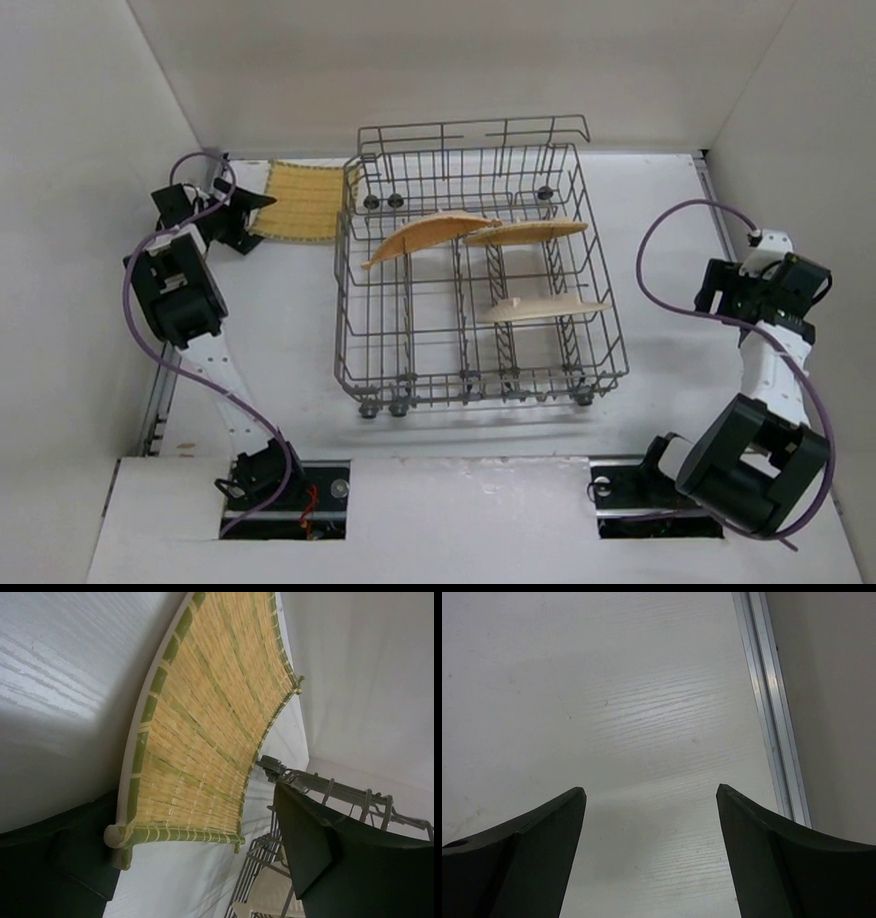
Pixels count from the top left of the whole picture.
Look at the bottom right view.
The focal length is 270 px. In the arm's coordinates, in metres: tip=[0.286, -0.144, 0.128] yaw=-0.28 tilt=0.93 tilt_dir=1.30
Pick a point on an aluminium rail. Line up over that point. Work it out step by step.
Aluminium rail: pixel (774, 721)
Where the gripper would land: (656, 783)
Error right in the picture ≈ 0.122 m
Error up in the picture ≈ 0.062 m
Picture right, in the arm's axes = (cos(yaw), sin(yaw)) = (cos(-0.28), sin(-0.28)) = (0.961, -0.276)
Picture up, in the arm's axes = (-sin(yaw), cos(yaw)) = (0.276, 0.961)
Move = error right * picture right + error up * picture up = 0.122 * (0.961, -0.276) + 0.062 * (0.276, 0.961) = (0.134, 0.026) m
Target = tip + move = (0.286, -0.144) + (0.134, 0.026) = (0.420, -0.118) m
Distance to move = sqrt(0.134^2 + 0.026^2) = 0.136 m
Already lined up (within 0.02 m)? 0.136 >= 0.02, so no
